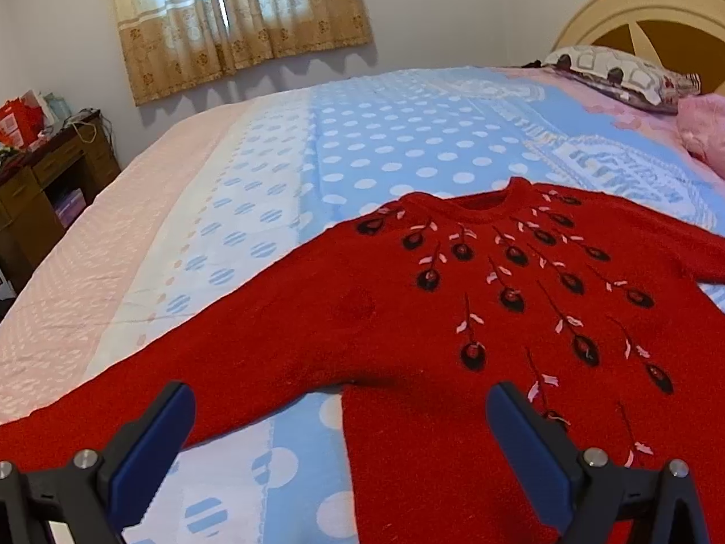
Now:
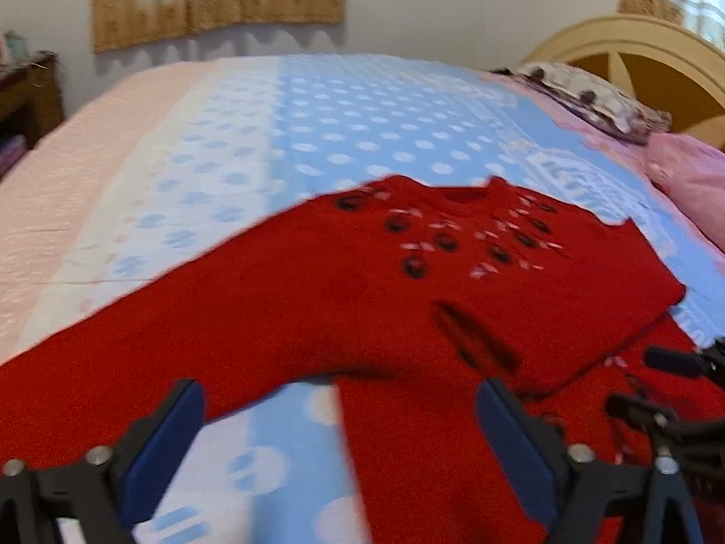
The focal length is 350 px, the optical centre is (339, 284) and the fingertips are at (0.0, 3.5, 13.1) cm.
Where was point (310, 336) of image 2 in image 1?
[324, 352]
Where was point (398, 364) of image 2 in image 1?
[407, 372]
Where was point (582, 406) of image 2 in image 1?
[599, 402]
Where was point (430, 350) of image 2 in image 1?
[441, 356]
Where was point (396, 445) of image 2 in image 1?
[393, 445]
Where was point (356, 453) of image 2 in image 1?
[354, 454]
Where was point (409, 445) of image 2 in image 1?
[406, 445]
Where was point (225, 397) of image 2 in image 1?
[248, 409]
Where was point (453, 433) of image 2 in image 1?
[458, 435]
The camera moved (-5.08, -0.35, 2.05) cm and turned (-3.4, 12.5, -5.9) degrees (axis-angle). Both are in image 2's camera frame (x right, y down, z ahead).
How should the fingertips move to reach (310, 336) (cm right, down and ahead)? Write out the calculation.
In image 1: (324, 352)
Lens distortion: small
With the camera's turn undone = (324, 352) rotated by (3.4, -12.5, 5.9) degrees = (240, 327)
Parallax in x = 240 - 310 = -70 px
Pixels from centre = 240 - 339 = -99 px
Depth = (focal length * move right - pixels from centre * move ahead) / parallax = (350 * (-5.08) - (-99) * 2.05) / (-70) = (-1778 - (-202.95)) / (-70) = -1575.05 / (-70) = 22.5 cm
Right of the camera = (x - centre x) * depth / focal length = (310 - 339) * 22.5 / 350 = -1.9 cm
Down from the camera = (y - centre y) * depth / focal length = (336 - 284) * 22.5 / 350 = 3.3 cm
Offset = (right, down, depth) - fingertips = (-1.9, 3.3, 22.5) - (0.0, 3.5, 13.1) = (-1.9, -0.2, 9.4) cm
Between the fingers? no
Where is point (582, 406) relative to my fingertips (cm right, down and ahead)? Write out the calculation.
In image 1: (599, 402)
Lens distortion: too large to triangulate
Depth by eye ~ 18.1 cm
Right of the camera ~ 16.2 cm
Down from the camera ~ 8.1 cm
Offset = (right, down, depth) - fingertips = (16.2, 8.1, 18.1) - (0.0, 3.5, 13.1) = (16.2, 4.6, 5.0) cm
Between the fingers? no
